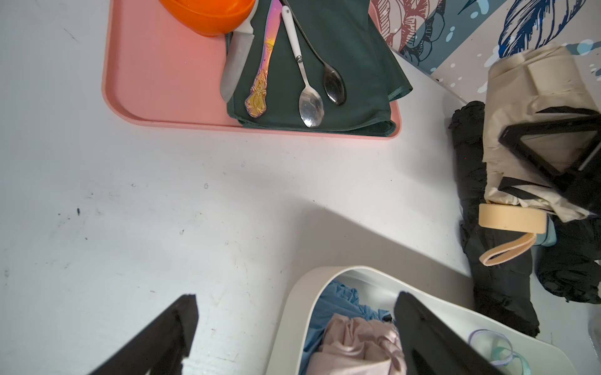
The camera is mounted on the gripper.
Q1. How far is the green cloth at x=336, y=24 in front of your fingers, counting only the direction they point in cm?
A1. 33.2 centimeters.

Q2. How much should the hand move in the plane normal to the approach direction to point right at the green cloth at x=336, y=24 in cm?
A2. 6.2 centimeters right, 14.7 centimeters up.

